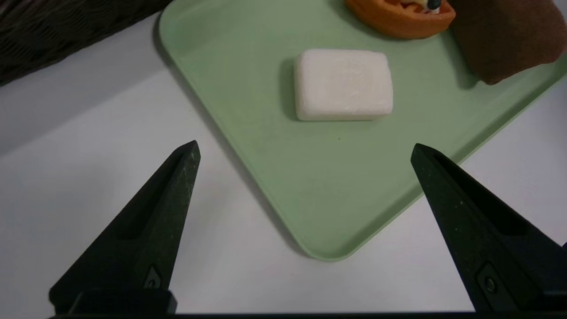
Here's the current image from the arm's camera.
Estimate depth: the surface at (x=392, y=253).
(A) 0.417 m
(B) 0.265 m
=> (B) 0.265 m
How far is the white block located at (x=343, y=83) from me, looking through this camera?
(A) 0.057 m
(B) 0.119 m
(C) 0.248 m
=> (C) 0.248 m
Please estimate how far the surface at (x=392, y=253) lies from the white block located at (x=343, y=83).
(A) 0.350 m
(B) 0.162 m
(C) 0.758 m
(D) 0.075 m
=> (B) 0.162 m
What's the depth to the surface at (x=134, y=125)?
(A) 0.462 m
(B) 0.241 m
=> (B) 0.241 m
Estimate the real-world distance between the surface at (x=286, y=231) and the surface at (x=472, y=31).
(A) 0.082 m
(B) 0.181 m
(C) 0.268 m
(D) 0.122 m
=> (C) 0.268 m
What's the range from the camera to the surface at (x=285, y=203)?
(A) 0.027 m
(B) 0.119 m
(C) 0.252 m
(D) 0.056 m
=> (C) 0.252 m
